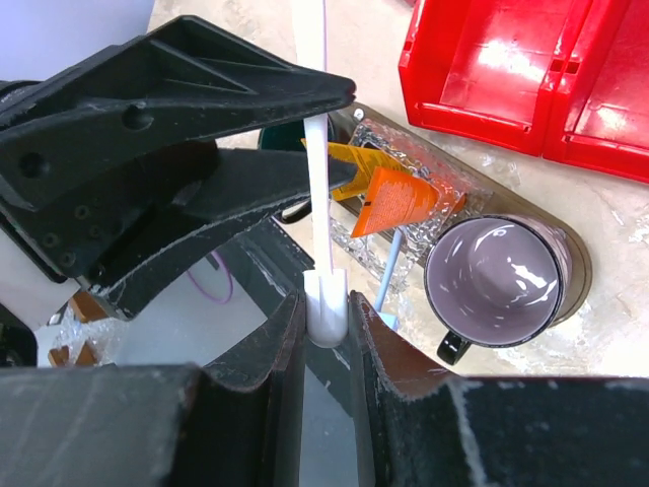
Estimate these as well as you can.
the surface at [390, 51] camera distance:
41 centimetres
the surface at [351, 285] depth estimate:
46 centimetres
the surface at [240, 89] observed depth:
15 centimetres
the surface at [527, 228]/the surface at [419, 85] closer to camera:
the surface at [527, 228]
